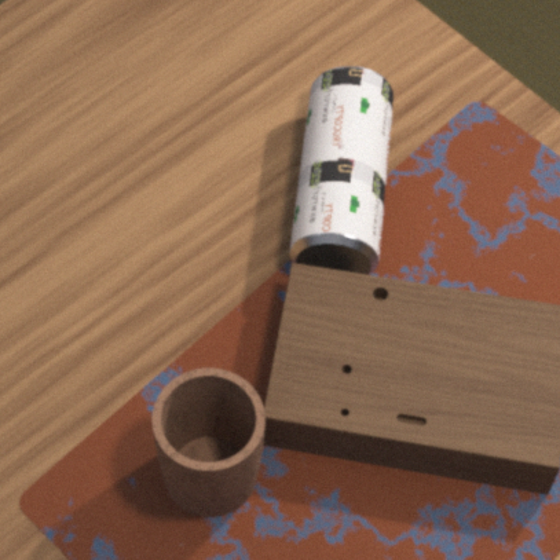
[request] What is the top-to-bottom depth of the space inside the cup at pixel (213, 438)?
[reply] 7.0 cm
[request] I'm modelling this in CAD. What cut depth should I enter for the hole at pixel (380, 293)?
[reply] 1.2 cm
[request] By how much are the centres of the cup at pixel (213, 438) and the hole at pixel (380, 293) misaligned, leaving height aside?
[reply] 13.8 cm
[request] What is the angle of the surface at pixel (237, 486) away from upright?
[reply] 3 deg
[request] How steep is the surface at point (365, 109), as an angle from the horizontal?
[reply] 20 deg
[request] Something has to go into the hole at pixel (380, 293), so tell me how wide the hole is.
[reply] 0.9 cm
